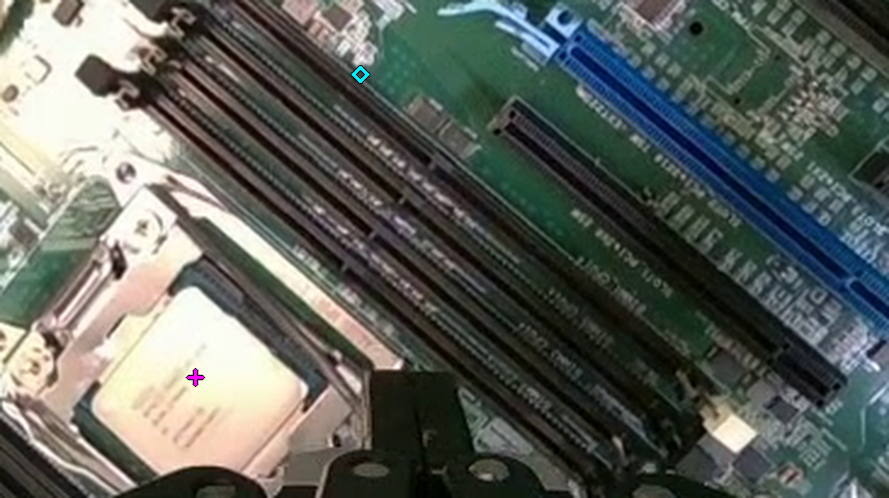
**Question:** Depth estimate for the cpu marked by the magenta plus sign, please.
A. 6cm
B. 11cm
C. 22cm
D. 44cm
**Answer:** C

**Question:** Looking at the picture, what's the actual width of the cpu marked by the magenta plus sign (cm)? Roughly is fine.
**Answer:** 4cm

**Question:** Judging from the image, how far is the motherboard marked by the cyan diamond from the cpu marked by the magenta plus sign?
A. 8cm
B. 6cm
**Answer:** A

